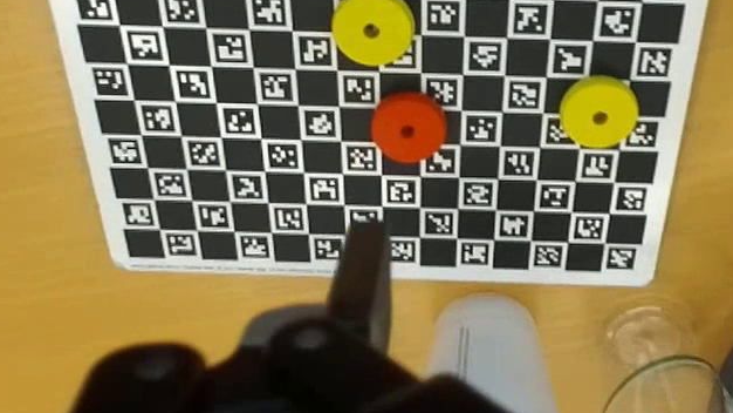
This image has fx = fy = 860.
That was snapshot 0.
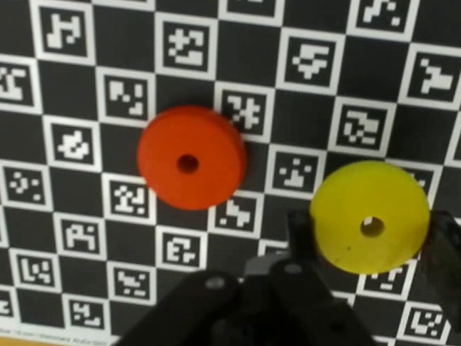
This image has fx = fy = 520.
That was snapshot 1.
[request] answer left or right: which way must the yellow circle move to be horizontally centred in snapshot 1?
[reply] Left.
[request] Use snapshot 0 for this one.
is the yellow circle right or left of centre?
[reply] Right.
